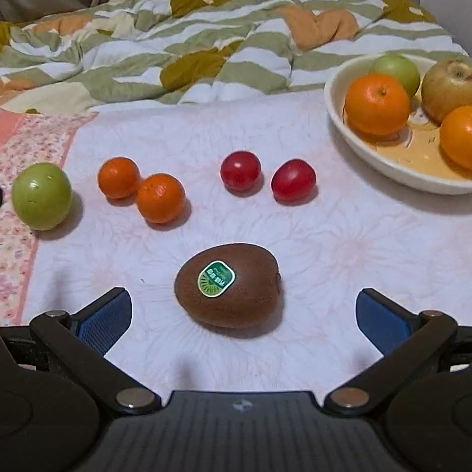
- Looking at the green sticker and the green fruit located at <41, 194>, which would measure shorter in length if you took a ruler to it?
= green sticker
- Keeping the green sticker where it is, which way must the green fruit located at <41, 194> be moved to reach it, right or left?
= right
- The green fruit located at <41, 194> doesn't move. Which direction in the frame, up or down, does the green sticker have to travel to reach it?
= up
